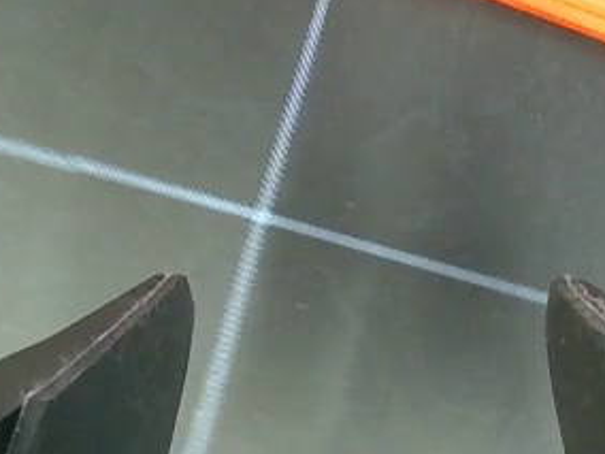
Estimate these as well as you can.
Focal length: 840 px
- depth reading for the spot at 454,327: 21.5cm
- 3D dist the spot at 201,199 to the spot at 442,337: 7.4cm
- the spot at 173,222 camera range: 22.8cm
- range to the spot at 450,376: 21.5cm
- distance camera to the spot at 442,337: 21.5cm
- point-to-point distance the spot at 454,327–the spot at 173,222: 8.0cm
